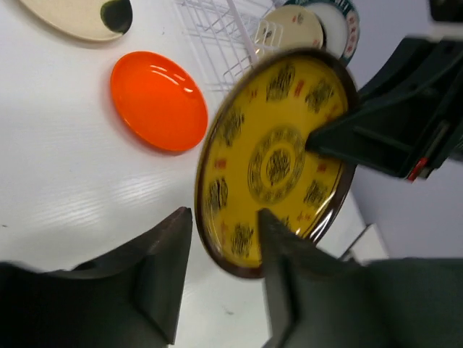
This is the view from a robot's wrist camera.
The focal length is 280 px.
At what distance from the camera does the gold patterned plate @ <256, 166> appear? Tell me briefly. Somewhere near 180 millimetres.
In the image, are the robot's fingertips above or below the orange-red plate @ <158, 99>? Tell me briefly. In the image, the robot's fingertips are below the orange-red plate @ <158, 99>.
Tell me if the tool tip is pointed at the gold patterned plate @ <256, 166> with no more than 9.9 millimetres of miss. no
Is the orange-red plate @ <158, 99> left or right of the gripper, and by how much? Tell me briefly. Maybe 100 millimetres to the left.
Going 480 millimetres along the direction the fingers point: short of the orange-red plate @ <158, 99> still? no
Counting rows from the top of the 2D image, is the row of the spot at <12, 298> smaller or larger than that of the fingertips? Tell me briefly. The row number is larger for the spot at <12, 298>.
